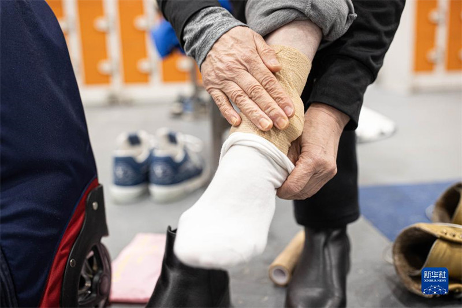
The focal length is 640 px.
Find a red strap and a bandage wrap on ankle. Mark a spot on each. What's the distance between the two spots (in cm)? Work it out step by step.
Red strap: pixel (64, 252), depth ≈ 102.4 cm
Bandage wrap on ankle: pixel (294, 91), depth ≈ 98.0 cm
Gap in the image plane ≈ 44.0 cm
Depth gap = 102.4 - 98.0 = 4.4 cm
Distance = sqrt(gap in the image plane^2 + depth gap^2) = sqrt(44.0^2 + 4.4^2) = 44.2 cm
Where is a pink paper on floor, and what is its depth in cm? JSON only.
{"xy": [137, 268], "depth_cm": 141.4}
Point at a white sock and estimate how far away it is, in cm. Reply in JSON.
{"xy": [234, 205], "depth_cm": 86.7}
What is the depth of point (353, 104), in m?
1.048
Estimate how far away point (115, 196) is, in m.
1.903
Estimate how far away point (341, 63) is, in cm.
106.5
